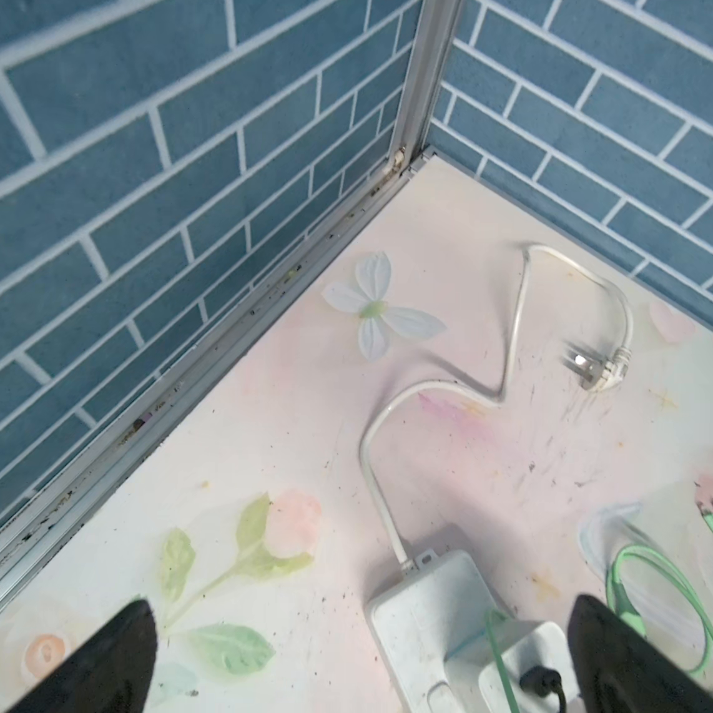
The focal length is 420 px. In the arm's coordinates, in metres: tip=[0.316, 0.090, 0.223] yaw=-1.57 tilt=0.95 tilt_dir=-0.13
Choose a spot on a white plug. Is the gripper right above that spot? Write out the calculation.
White plug: pixel (522, 665)
Where the gripper would land: (296, 611)
Error right in the picture ≈ 0.109 m
Error up in the picture ≈ -0.024 m
Picture right, in the arm's axes = (cos(yaw), sin(yaw)) = (cos(-1.57), sin(-1.57)) = (0.001, -1.000)
Picture up, in the arm's axes = (-sin(yaw), cos(yaw)) = (1.000, 0.001)
Move = error right · picture right + error up · picture up = 0.109 · (0.001, -1.000) + (-0.024) · (1.000, 0.001) = (-0.024, -0.109) m
Target = tip + move = (0.316, 0.090) + (-0.024, -0.109) = (0.292, -0.019) m
Length of the move = √((-0.024)² + (-0.109)²) = 0.112 m
Lined up (within 0.02 m)? 0.112 ≥ 0.02, so no
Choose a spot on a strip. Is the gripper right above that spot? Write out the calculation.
Strip: pixel (423, 599)
Where the gripper would land: (296, 611)
Error right in the picture ≈ 0.081 m
Error up in the picture ≈ 0.005 m
Picture right, in the arm's axes = (cos(yaw), sin(yaw)) = (cos(-1.57), sin(-1.57)) = (0.001, -1.000)
Picture up, in the arm's axes = (-sin(yaw), cos(yaw)) = (1.000, 0.001)
Move = error right · picture right + error up · picture up = 0.081 · (0.001, -1.000) + 0.005 · (1.000, 0.001) = (0.005, -0.081) m
Target = tip + move = (0.316, 0.090) + (0.005, -0.081) = (0.321, 0.009) m
Length of the move = √(0.005² + (-0.081)²) = 0.081 m
Lined up (within 0.02 m)? 0.081 ≥ 0.02, so no
